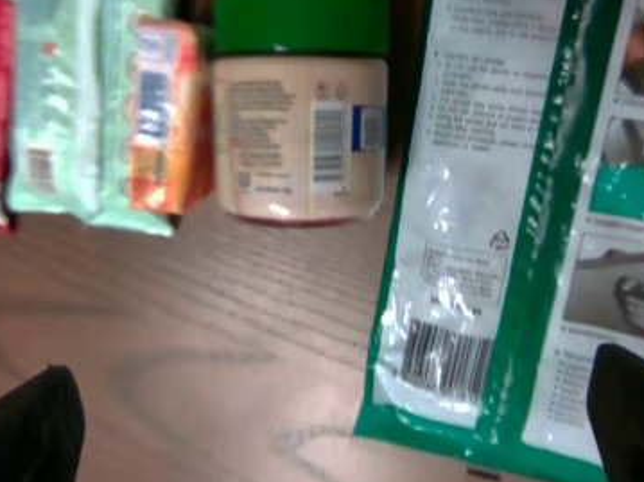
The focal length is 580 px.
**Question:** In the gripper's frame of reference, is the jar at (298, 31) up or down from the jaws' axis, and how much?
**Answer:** 3.9 cm up

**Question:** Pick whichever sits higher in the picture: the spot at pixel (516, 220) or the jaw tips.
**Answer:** the spot at pixel (516, 220)

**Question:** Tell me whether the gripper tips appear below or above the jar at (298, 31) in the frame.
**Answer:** below

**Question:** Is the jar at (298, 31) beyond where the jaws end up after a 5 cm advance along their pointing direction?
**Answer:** yes

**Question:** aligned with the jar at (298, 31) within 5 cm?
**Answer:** yes

